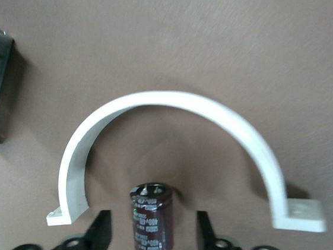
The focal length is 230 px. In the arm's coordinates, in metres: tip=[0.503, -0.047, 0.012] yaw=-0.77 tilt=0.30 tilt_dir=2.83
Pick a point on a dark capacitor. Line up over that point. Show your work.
Dark capacitor: at (151, 232)
Going straight down, the gripper lands at: (153, 229)
Offset right in the picture ≈ 0.003 m
Offset up in the picture ≈ 0.006 m
Picture right, in the arm's axes = (cos(yaw), sin(yaw)) = (cos(-0.77), sin(-0.77)) = (0.718, -0.696)
Picture up, in the arm's axes = (-sin(yaw), cos(yaw)) = (0.696, 0.718)
Move = offset right × picture right + offset up × picture up = 0.003 × (0.718, -0.696) + 0.006 × (0.696, 0.718) = (0.006, 0.002) m
Goal = tip + move = (0.503, -0.047) + (0.006, 0.002) = (0.509, -0.045) m
Distance to move = √(0.006² + 0.002²) = 0.006 m
Lined up already (within 0.02 m)? 0.006 < 0.02, so yes
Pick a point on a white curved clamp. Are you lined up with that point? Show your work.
White curved clamp: at (171, 103)
Going straight down, the gripper lands at: (153, 229)
Offset right in the picture ≈ 0.016 m
Offset up in the picture ≈ 0.088 m
Picture right, in the arm's axes = (cos(yaw), sin(yaw)) = (cos(-0.77), sin(-0.77)) = (0.718, -0.696)
Picture up, in the arm's axes = (-sin(yaw), cos(yaw)) = (0.696, 0.718)
Move = offset right × picture right + offset up × picture up = 0.016 × (0.718, -0.696) + 0.088 × (0.696, 0.718) = (0.073, 0.052) m
Goal = tip + move = (0.503, -0.047) + (0.073, 0.052) = (0.576, 0.005) m
Distance to move = √(0.073² + 0.052²) = 0.090 m
Lined up (within 0.02 m)? 0.090 ≥ 0.02, so no
